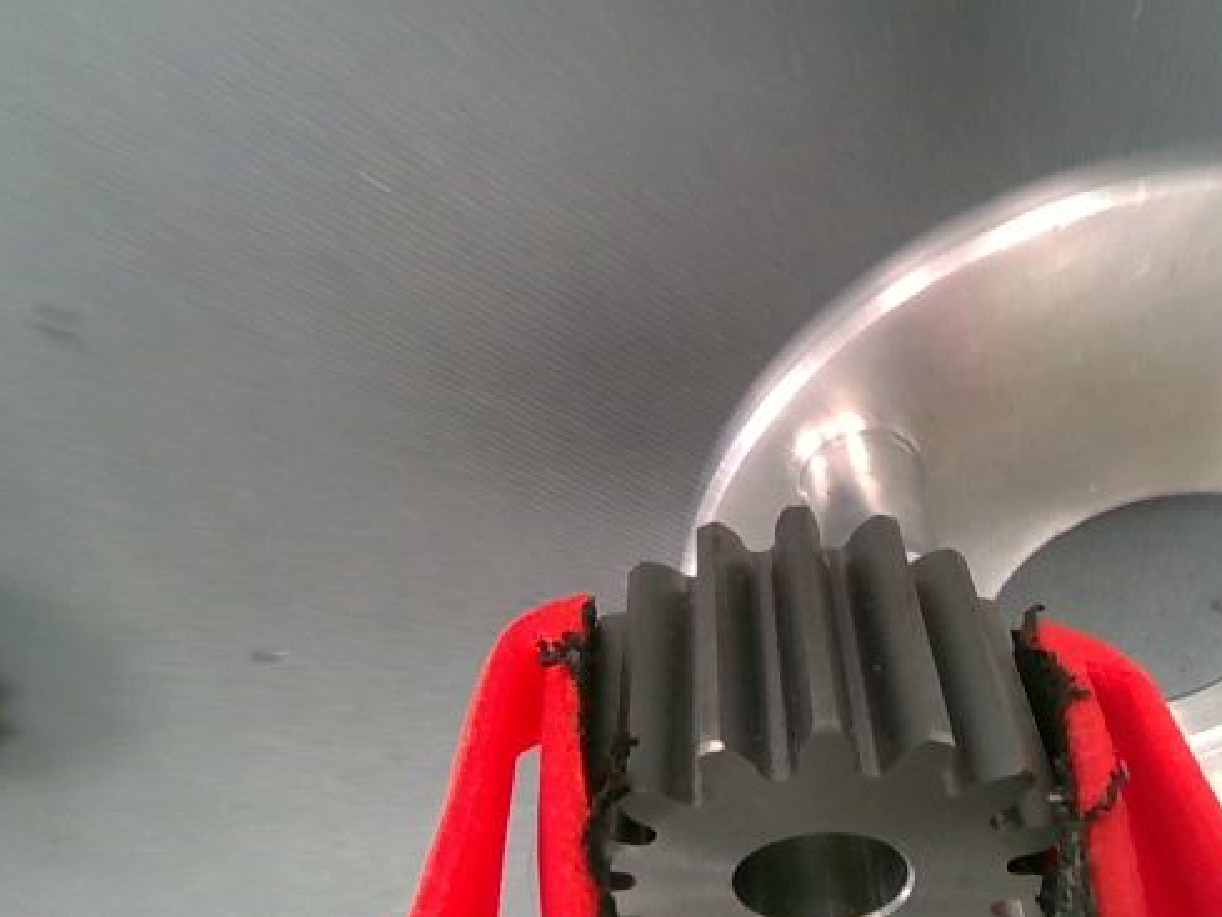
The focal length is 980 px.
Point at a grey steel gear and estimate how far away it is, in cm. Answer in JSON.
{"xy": [815, 705], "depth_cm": 7.3}
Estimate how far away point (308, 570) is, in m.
0.145
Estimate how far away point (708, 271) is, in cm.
11.9
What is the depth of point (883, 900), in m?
0.086
